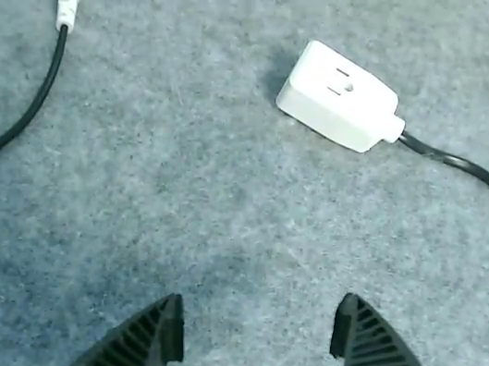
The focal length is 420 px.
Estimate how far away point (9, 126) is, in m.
0.17
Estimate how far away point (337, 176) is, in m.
0.19
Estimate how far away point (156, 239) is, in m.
0.17
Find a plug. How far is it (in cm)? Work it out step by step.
Pixel: (329, 92)
Opposite edges: (292, 71), (398, 135)
Size in pixels = √((398 - 292)² + (135 - 71)²) = 124 px
True size ≈ 5.8 cm
Depth = focal length × true size / size in pixels = 420 × 5.8 / 124 = 19.6 cm
